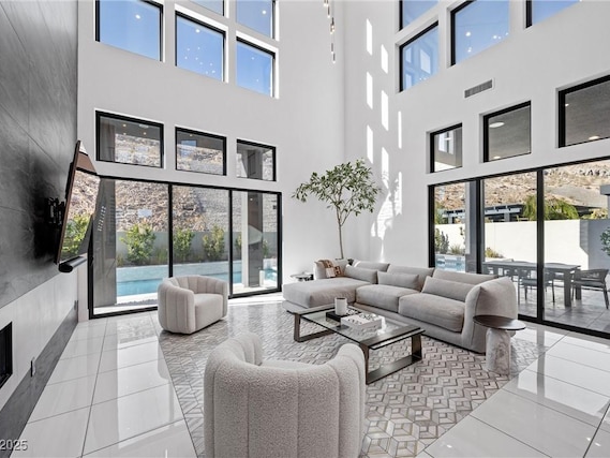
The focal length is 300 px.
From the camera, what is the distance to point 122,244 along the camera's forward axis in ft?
17.1

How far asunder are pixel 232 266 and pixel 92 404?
12.5 feet

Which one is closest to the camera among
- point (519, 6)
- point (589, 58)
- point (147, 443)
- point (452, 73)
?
point (147, 443)

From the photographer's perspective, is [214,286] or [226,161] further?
[226,161]

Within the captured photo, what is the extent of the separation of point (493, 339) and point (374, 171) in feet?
15.8

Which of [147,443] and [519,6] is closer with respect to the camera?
[147,443]

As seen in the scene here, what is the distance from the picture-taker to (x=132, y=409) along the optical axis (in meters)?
2.41

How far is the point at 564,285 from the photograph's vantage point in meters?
4.29

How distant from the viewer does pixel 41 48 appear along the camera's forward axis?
2.64m

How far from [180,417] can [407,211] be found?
540 centimetres

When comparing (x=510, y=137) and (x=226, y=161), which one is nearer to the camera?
(x=510, y=137)

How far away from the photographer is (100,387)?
2.74 metres

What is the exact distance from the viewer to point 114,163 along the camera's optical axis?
501 centimetres

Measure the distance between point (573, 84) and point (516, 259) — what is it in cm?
261

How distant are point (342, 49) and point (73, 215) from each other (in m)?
7.59

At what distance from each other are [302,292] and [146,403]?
9.05 ft

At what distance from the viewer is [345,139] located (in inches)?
312

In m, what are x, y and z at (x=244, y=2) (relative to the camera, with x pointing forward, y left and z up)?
(6.46, 1.27, 4.83)

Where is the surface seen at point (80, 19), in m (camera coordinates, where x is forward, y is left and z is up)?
(4.72, 3.45, 3.23)

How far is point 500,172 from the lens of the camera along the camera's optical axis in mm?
4887

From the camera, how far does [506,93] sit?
481 centimetres

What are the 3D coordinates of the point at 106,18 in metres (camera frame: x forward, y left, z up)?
(5.13, 3.33, 3.53)

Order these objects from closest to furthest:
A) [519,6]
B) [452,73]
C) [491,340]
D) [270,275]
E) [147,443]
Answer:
1. [147,443]
2. [491,340]
3. [519,6]
4. [452,73]
5. [270,275]
